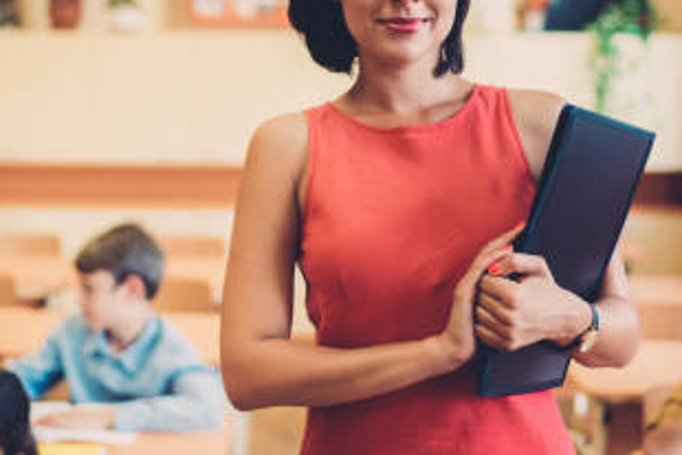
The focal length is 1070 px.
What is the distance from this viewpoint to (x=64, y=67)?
581 cm

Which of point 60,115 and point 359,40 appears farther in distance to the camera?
point 60,115

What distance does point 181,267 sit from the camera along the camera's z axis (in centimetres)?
470

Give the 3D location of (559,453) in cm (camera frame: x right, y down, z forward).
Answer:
(21, 22, 109)

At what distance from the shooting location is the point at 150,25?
20.4ft

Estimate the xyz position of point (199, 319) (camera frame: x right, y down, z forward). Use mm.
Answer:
(-509, 330, 3805)

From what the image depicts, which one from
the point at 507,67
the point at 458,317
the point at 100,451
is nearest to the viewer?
the point at 458,317

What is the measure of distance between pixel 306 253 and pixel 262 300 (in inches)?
2.6

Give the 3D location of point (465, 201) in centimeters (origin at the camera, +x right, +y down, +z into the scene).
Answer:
(12, -3, 105)

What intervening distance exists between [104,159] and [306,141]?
5.01 m

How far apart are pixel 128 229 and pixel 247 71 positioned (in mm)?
3027

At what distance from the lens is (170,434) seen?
271cm

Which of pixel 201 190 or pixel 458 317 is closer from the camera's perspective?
pixel 458 317

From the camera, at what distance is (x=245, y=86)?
5.84 m

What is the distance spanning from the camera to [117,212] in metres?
6.00

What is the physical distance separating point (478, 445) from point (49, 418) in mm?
1864

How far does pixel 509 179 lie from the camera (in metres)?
1.06

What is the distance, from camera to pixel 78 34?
5.84m

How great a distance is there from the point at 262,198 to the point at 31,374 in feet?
6.68

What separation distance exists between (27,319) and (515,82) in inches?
127

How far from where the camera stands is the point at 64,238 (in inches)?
234

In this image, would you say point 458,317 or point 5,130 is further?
point 5,130

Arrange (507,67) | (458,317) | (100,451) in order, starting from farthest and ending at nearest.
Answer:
(507,67)
(100,451)
(458,317)
